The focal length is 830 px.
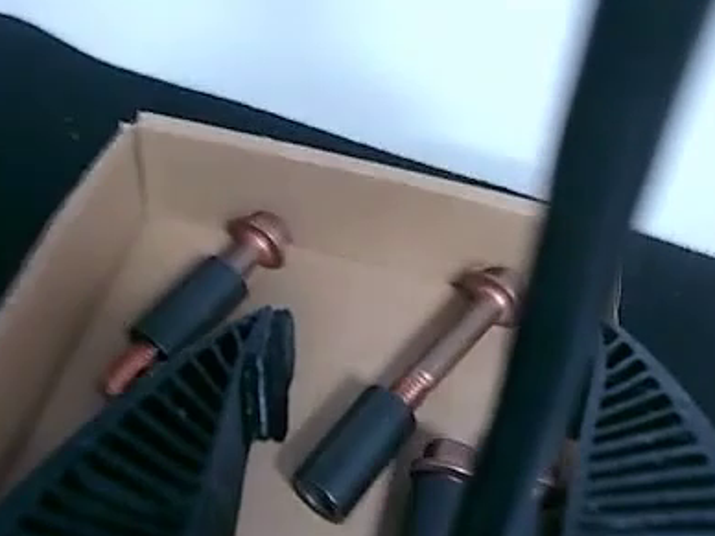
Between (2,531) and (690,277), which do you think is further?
(690,277)

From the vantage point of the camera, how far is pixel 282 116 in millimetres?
317

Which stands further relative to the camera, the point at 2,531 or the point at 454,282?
the point at 454,282

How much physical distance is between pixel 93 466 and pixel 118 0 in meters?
0.24

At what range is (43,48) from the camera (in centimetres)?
31.8

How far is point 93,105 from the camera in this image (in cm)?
30.6

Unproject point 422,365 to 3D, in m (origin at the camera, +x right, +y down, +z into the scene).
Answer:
(0.019, 0.029, 0.254)

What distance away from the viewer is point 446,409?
25.9 centimetres

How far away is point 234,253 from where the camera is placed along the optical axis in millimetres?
267

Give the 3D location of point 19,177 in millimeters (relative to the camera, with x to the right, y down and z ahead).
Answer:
(-117, -31, 283)

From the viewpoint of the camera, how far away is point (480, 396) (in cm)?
26.1

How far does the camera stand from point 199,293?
25.4 centimetres

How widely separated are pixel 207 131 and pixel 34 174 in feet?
0.25

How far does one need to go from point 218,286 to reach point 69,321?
0.04 m

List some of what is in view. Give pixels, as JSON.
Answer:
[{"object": "cardboard box", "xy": [19, 328]}]

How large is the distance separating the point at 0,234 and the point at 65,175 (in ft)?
0.10

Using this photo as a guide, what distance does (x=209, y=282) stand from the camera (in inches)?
10.12
